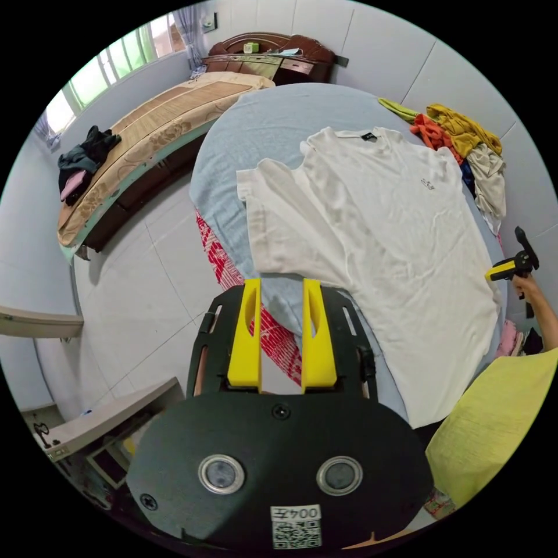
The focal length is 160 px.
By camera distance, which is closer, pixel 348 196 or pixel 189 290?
pixel 348 196

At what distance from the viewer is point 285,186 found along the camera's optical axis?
0.958ft

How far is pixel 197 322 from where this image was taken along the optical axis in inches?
47.10

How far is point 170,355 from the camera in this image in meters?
1.151

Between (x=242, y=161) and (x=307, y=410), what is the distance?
0.430m

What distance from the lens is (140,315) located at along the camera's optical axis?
1173mm

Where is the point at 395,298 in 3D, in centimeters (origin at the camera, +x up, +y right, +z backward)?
(-2.7, 22.1, -27.3)

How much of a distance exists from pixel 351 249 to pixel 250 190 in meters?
0.223

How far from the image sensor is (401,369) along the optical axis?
0.271 m

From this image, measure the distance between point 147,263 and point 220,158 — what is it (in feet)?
4.840

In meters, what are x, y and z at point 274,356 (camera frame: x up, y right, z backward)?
(-0.117, -0.013, -0.255)

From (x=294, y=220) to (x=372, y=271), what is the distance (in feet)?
0.561

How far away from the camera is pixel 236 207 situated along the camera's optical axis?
0.924 feet

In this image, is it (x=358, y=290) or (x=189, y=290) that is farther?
(x=189, y=290)

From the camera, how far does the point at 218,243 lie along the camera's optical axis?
27.6 cm

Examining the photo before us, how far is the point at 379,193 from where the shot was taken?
1.043 ft

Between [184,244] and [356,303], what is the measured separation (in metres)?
1.480

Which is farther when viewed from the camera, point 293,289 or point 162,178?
point 162,178

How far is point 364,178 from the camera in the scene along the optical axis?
0.322m

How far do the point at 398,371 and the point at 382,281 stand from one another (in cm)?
19.9

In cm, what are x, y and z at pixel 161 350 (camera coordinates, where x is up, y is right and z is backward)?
(-57.9, -106.8, -115.0)
